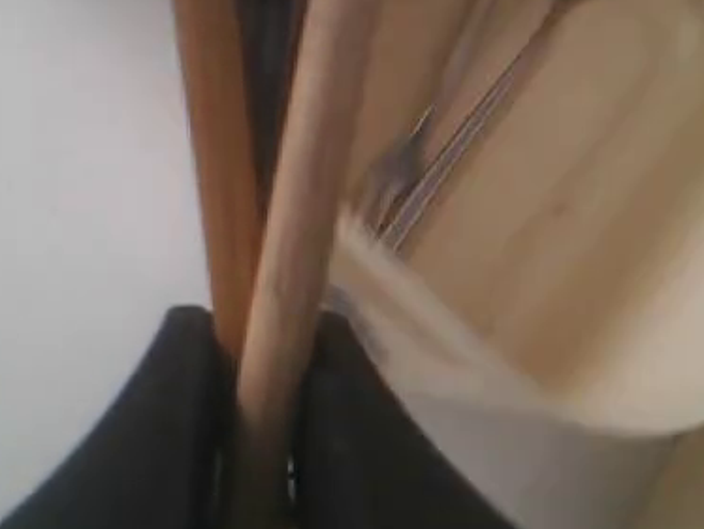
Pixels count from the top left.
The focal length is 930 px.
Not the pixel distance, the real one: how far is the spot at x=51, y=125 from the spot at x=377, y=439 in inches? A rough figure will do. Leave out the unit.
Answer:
13
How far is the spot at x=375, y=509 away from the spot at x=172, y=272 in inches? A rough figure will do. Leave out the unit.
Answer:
12
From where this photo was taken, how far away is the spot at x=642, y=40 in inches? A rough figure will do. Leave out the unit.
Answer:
17
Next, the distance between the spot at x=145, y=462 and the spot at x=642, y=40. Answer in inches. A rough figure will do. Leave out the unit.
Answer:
15
